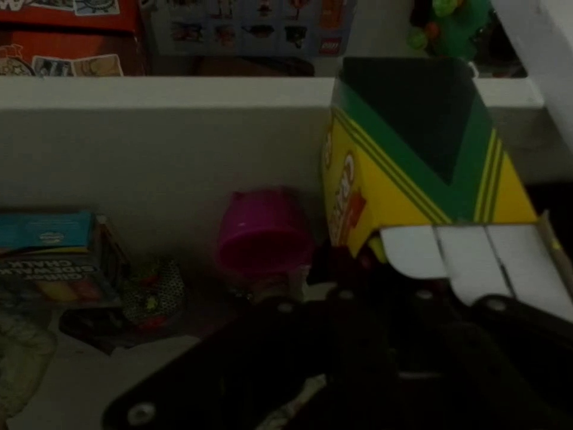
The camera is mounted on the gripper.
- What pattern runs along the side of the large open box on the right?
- It has dark green chevron-like shapes with thin green stripes on a yellow background.
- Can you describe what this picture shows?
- It is a dim view from above of a white shelf or bin holding boxes, a pink cup-like item and other small things, with a dark gripper in the foreground.
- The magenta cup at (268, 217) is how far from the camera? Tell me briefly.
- 23.6 cm from the camera.
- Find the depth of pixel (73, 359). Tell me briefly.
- Estimated at 50.4 cm.
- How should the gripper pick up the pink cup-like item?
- Grip it gently by its sides or rim so that it isn't squashed or knocked over.
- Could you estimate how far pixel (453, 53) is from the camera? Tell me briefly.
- Depth: 47.1 cm.
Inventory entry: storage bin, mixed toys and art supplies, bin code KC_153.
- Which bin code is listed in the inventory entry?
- KC_153
